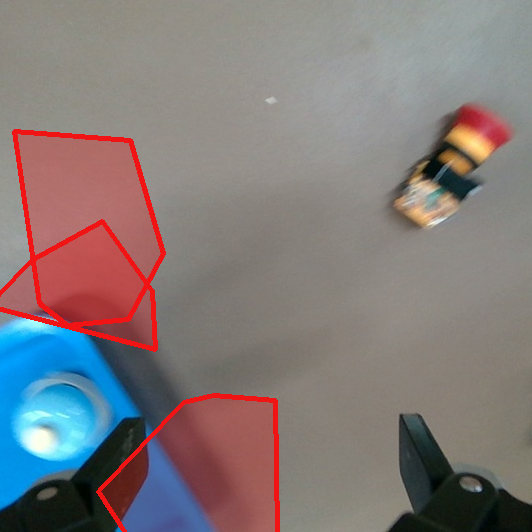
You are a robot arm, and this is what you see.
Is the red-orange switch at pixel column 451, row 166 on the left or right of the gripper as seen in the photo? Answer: right
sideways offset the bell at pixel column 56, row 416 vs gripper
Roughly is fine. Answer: left 165 millimeters
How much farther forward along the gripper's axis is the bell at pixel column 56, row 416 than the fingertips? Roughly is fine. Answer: 139 millimeters
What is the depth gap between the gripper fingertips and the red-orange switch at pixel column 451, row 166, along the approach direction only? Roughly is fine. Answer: 119 millimeters
